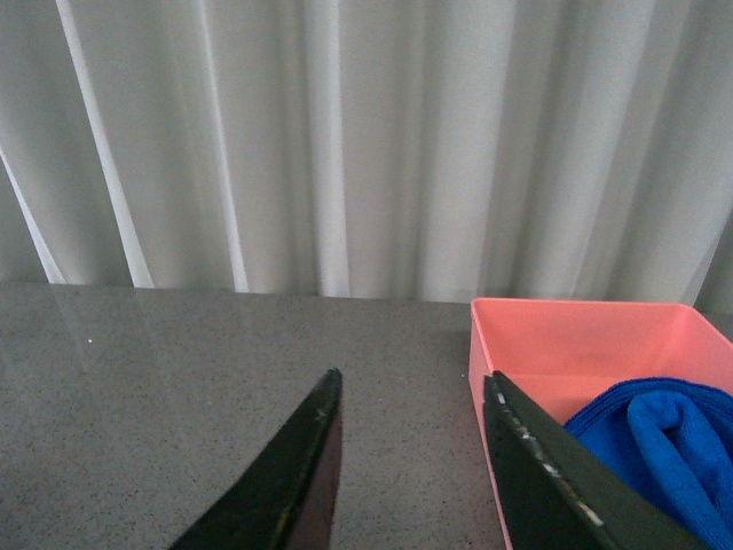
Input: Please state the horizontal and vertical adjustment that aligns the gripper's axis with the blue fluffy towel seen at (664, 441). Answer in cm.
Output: 23.9 centimetres to the right, then 23.4 centimetres down.
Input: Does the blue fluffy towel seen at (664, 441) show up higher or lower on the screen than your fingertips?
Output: Lower.
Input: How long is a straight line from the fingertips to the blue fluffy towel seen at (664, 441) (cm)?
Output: 38.1 centimetres.
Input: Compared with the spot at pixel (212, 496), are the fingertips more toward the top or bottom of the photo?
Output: Top.
